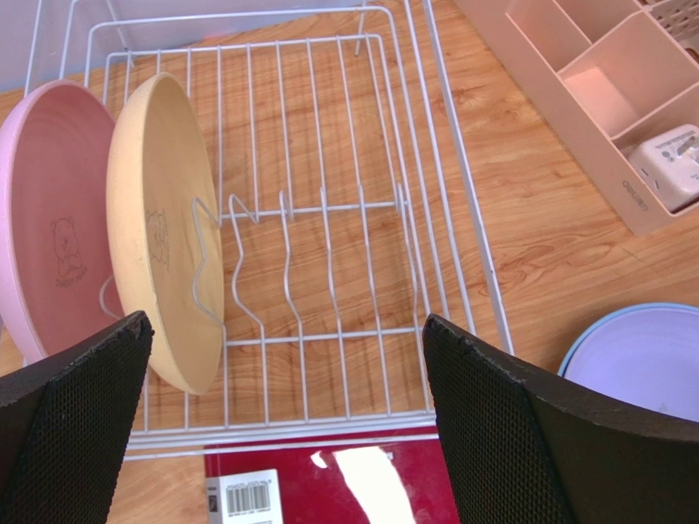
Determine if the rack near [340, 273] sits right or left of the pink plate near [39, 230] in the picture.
right
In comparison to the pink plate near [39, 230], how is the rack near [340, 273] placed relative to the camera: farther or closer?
farther
